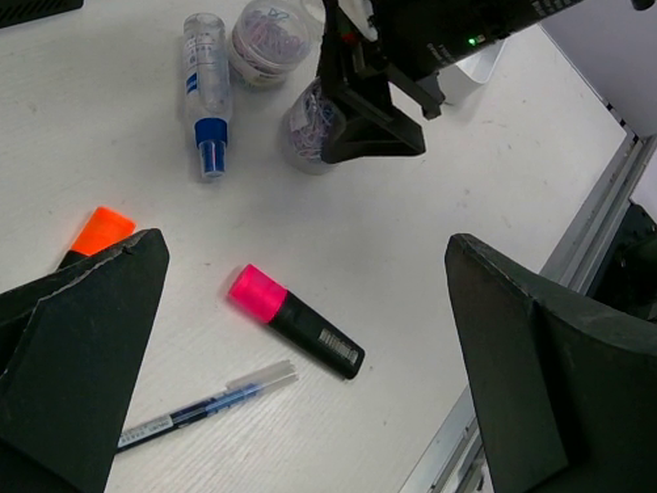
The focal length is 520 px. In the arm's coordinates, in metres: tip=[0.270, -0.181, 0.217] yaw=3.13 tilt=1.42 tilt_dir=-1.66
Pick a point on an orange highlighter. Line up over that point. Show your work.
Orange highlighter: at (109, 227)
Going straight down, the gripper lands at: (156, 362)
Error right in the picture ≈ -0.043 m
Error up in the picture ≈ 0.071 m
Picture right, in the arm's axes = (cos(yaw), sin(yaw)) = (cos(3.13), sin(3.13)) = (-1.000, 0.012)
Picture up, in the arm's axes = (-sin(yaw), cos(yaw)) = (-0.012, -1.000)
Move = error right × picture right + error up × picture up = -0.043 × (-1.000, 0.012) + 0.071 × (-0.012, -1.000) = (0.042, -0.072) m
Target = tip + move = (0.270, -0.181) + (0.042, -0.072) = (0.312, -0.253) m
Distance to move = √(0.042² + (-0.072)²) = 0.083 m
Lined up already (within 0.02 m)? 0.083 ≥ 0.02, so no
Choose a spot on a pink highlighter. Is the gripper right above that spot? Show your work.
Pink highlighter: at (274, 306)
Going straight down, the gripper lands at: (156, 362)
Error right in the picture ≈ 0.067 m
Error up in the picture ≈ 0.039 m
Picture right, in the arm's axes = (cos(yaw), sin(yaw)) = (cos(3.13), sin(3.13)) = (-1.000, 0.012)
Picture up, in the arm's axes = (-sin(yaw), cos(yaw)) = (-0.012, -1.000)
Move = error right × picture right + error up × picture up = 0.067 × (-1.000, 0.012) + 0.039 × (-0.012, -1.000) = (-0.067, -0.038) m
Target = tip + move = (0.270, -0.181) + (-0.067, -0.038) = (0.203, -0.219) m
Distance to move = √((-0.067)² + (-0.038)²) = 0.077 m
Lined up (within 0.02 m)? 0.077 ≥ 0.02, so no
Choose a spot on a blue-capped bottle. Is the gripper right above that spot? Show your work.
Blue-capped bottle: at (207, 92)
Going straight down, the gripper lands at: (156, 362)
Error right in the picture ≈ 0.001 m
Error up in the picture ≈ 0.181 m
Picture right, in the arm's axes = (cos(yaw), sin(yaw)) = (cos(3.13), sin(3.13)) = (-1.000, 0.012)
Picture up, in the arm's axes = (-sin(yaw), cos(yaw)) = (-0.012, -1.000)
Move = error right × picture right + error up × picture up = 0.001 × (-1.000, 0.012) + 0.181 × (-0.012, -1.000) = (-0.003, -0.181) m
Target = tip + move = (0.270, -0.181) + (-0.003, -0.181) = (0.267, -0.362) m
Distance to move = √((-0.003)² + (-0.181)²) = 0.181 m
Lined up (within 0.02 m)? 0.181 ≥ 0.02, so no
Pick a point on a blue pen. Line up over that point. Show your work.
Blue pen: at (281, 374)
Going straight down, the gripper lands at: (156, 362)
Error right in the picture ≈ 0.080 m
Error up in the picture ≈ 0.000 m
Picture right, in the arm's axes = (cos(yaw), sin(yaw)) = (cos(3.13), sin(3.13)) = (-1.000, 0.012)
Picture up, in the arm's axes = (-sin(yaw), cos(yaw)) = (-0.012, -1.000)
Move = error right × picture right + error up × picture up = 0.080 × (-1.000, 0.012) + 0.000 × (-0.012, -1.000) = (-0.080, 0.001) m
Target = tip + move = (0.270, -0.181) + (-0.080, 0.001) = (0.190, -0.180) m
Distance to move = √((-0.080)² + 0.001²) = 0.080 m
Lined up already (within 0.02 m)? 0.080 ≥ 0.02, so no
